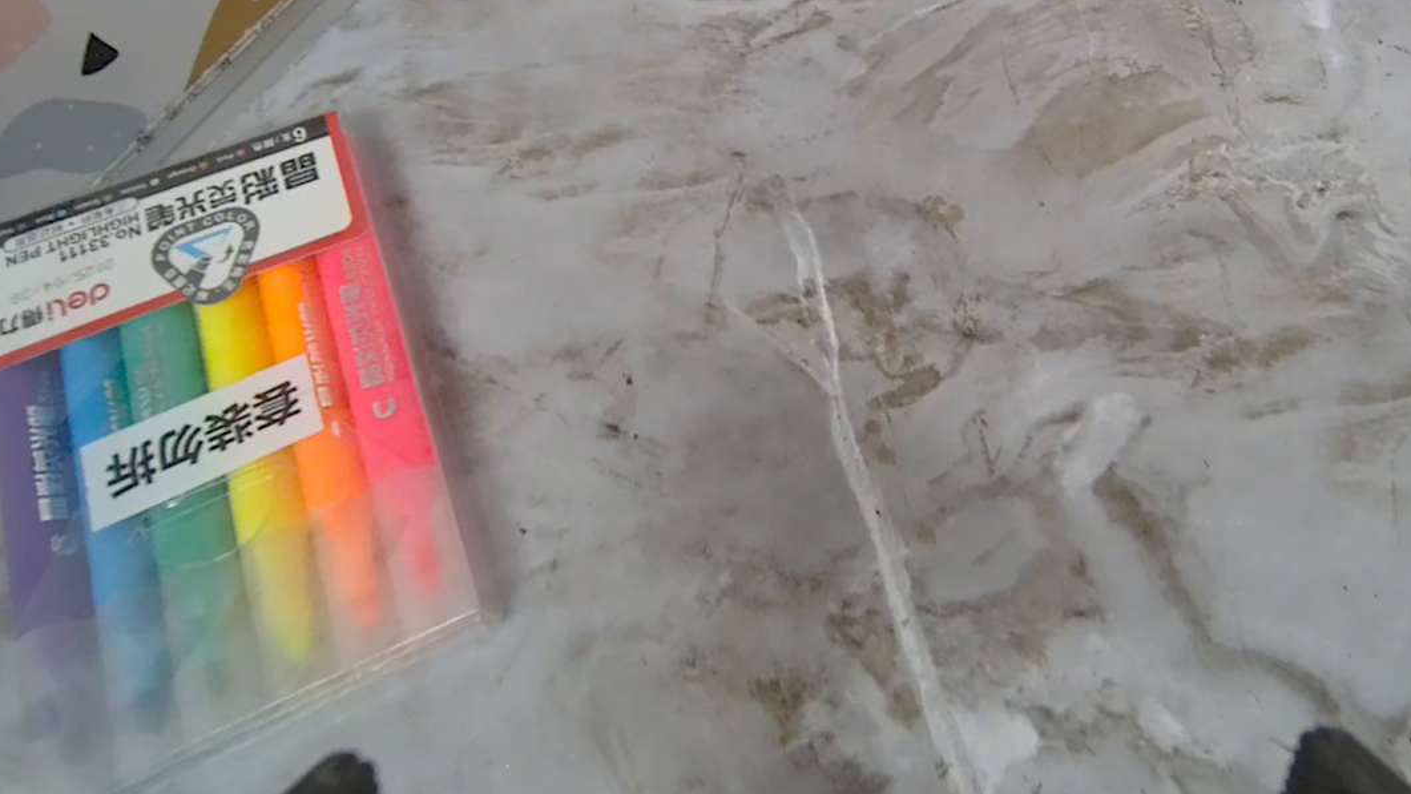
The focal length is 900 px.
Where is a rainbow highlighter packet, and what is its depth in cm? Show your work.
Position in the image: (232, 549)
Endpoints: (100, 188), (248, 731)
Size in pixels = √((248 − 100)² + (731 − 188)²) = 563 px
True size ≈ 13.3 cm
Depth = focal length × true size ÷ size in pixels = 900 × 13.3 ÷ 563 = 21.3 cm
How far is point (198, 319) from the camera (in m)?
0.22
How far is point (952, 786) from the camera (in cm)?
19.5
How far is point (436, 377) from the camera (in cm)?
22.9
